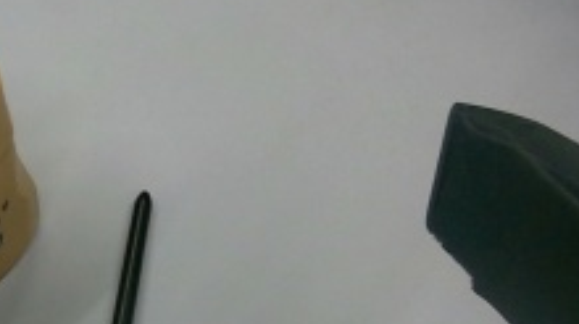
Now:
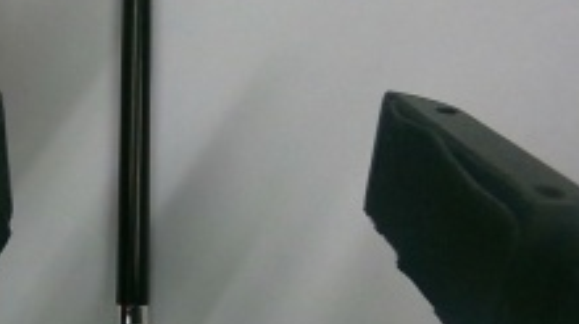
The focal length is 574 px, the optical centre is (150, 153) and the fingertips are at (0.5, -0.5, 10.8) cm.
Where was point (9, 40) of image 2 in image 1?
[49, 270]
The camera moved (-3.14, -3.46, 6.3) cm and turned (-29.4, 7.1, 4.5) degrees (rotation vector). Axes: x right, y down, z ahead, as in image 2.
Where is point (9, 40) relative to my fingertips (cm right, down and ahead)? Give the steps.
Same point in image 1: (49, 270)
Lens distortion: small
With the camera's turn undone = (49, 270) rotated by (29.4, -7.1, -4.5) degrees = (-34, -22)
Disparity in y = -22 - 40 = -62 px
Pixels from centre = -22 - 153 = -175 px
Depth = (focal length * move down - pixels from centre * move ahead) / disparity = (574 * (-3.46) - (-175) * 6.3) / (-62) = (-1986.04 - (-1102.5)) / (-62) = -883.54 / (-62) = 14.3 cm
Right of the camera = (x - centre x) * depth / focal length = (9 - 150) * 14.3 / 574 = -3.5 cm
Down from the camera = (y - centre y) * depth / focal length = (40 - 153) * 14.3 / 574 = -2.8 cm
From the fingertips = (right, down, depth) - fingertips = (-3.5, -2.8, 14.3) - (0.5, -0.5, 10.8) = (-4.0, -2.3, 3.5) cm
Between the fingers? no
